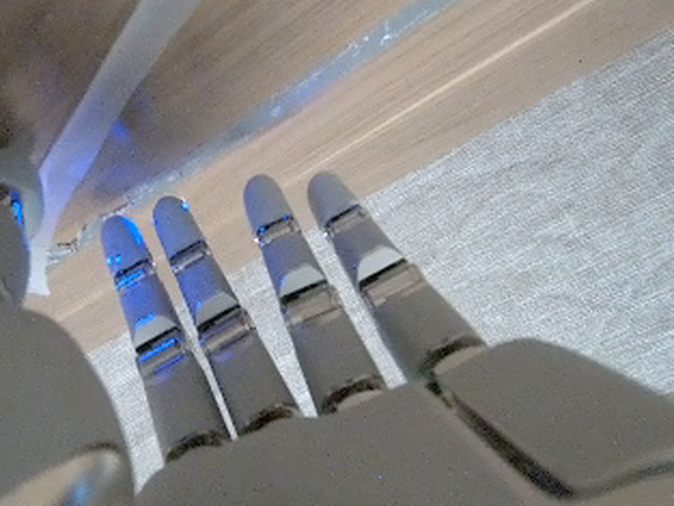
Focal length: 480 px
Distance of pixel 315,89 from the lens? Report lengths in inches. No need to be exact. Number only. 8
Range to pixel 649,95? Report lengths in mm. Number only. 428
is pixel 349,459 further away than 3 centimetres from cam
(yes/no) yes
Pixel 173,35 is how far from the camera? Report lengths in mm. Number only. 118
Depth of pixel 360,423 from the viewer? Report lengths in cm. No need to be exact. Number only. 8
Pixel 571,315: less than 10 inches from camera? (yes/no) no
